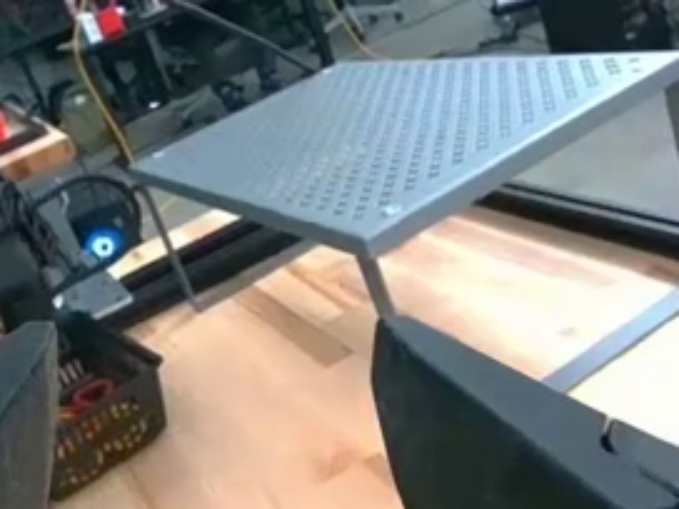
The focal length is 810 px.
(1) How much farther from the camera is the spot at pixel (667, 86) than the spot at pixel (415, 208), in cm? Format: JSON
Solution: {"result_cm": 7.2}
(2) How much farther from the camera is the spot at pixel (185, 81) than the spot at pixel (340, 185), in cm? Format: JSON
Solution: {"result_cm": 386.3}
(3) Depth of the spot at pixel (308, 323) from the viewer, in cm? Format: JSON
Solution: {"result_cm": 61.3}
(4) distance camera the spot at pixel (210, 165)
Answer in cm. Format: JSON
Solution: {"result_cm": 56.7}
(5) Estimate the camera's range to the spot at pixel (662, 298). Answer in cm. Format: JSON
Solution: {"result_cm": 52.0}
(6) How far is the spot at pixel (308, 323) to the spot at pixel (415, 208), in cm? Format: JSON
Solution: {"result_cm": 23.8}
(7) I want to know how far the spot at pixel (662, 298) is from the spot at pixel (340, 185). Answer in cm. Format: JSON
Solution: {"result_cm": 20.3}
